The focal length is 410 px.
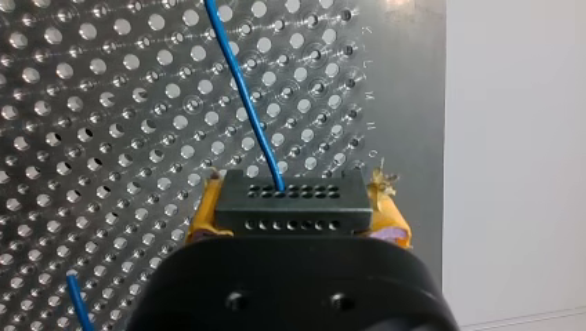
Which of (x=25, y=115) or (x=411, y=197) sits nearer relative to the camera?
(x=25, y=115)

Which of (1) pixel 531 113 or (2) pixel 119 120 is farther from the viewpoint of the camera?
(1) pixel 531 113

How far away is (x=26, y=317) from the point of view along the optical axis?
310 mm

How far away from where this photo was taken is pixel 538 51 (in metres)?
0.352

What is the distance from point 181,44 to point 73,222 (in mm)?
142

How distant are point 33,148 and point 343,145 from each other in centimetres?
20.7

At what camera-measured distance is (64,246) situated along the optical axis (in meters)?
0.291

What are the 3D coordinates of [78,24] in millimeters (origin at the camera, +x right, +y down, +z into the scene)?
(-136, -96, 263)

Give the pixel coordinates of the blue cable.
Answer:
(243, 97)

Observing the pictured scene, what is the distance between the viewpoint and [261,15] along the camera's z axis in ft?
0.894

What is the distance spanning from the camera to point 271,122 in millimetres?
300

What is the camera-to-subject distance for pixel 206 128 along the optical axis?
0.299 m

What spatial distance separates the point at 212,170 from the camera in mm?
310

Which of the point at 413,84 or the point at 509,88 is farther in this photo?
the point at 509,88

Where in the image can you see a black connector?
[290,191]

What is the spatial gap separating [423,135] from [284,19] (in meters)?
0.132

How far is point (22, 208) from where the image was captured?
0.278m

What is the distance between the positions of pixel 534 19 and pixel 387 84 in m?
0.152

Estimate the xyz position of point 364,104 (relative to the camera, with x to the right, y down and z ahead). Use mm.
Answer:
(50, -53, 300)

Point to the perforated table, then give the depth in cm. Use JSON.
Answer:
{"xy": [104, 138], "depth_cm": 28.3}
